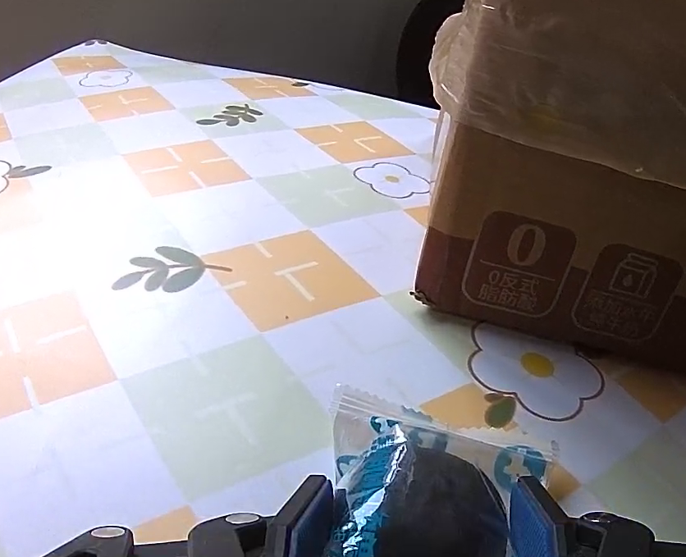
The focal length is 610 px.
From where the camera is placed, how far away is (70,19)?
91.1 centimetres

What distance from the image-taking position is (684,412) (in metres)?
0.21

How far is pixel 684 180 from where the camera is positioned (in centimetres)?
18.1

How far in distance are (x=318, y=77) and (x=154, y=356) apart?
125.9 cm

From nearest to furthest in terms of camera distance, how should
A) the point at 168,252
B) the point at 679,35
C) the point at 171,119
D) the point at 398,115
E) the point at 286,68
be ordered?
the point at 679,35 < the point at 168,252 < the point at 171,119 < the point at 398,115 < the point at 286,68

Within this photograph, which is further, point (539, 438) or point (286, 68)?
point (286, 68)

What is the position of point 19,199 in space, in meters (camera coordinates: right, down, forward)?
(-0.162, -0.042, 0.275)

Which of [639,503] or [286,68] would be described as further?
[286,68]

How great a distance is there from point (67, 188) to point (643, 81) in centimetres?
26.0

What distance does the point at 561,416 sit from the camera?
20.6cm

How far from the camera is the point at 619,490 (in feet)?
0.59

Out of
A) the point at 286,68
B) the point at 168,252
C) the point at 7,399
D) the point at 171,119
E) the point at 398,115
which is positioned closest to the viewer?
the point at 7,399

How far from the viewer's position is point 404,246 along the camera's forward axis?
0.920ft

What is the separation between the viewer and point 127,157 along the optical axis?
1.048ft

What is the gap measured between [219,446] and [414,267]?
12.6 centimetres

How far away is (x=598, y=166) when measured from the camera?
7.46 inches

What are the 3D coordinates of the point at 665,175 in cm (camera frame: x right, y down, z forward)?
(10.5, -3.6, 18.2)

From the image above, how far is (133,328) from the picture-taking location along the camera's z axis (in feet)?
0.70

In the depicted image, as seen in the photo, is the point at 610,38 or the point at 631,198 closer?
the point at 610,38

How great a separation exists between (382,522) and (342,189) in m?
0.22

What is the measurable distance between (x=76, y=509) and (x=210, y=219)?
156mm

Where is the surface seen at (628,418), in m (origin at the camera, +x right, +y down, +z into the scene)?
(0.107, 0.052, 0.208)

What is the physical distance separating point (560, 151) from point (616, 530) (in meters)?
0.13
